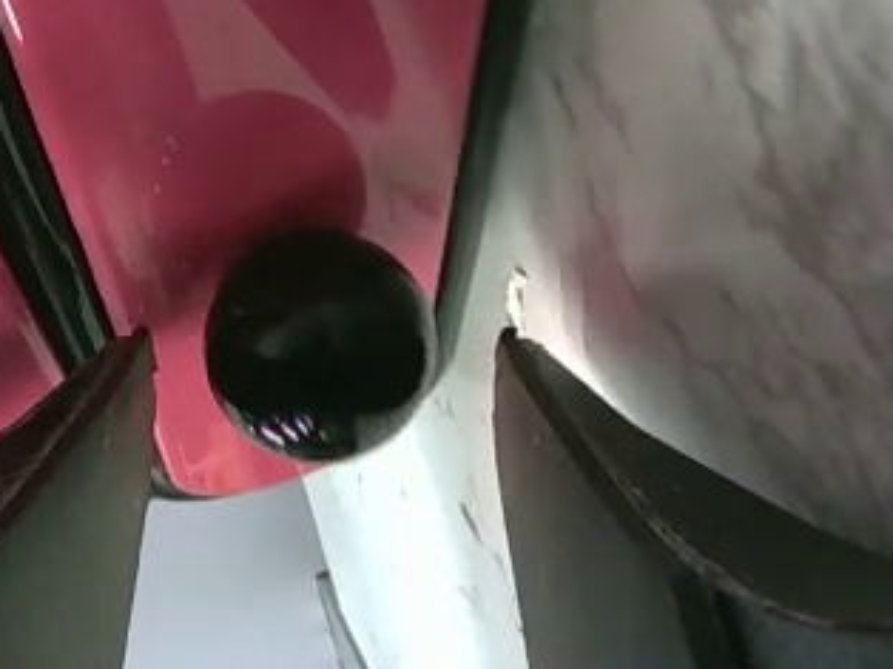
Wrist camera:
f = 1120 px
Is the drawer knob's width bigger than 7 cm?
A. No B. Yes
A. No
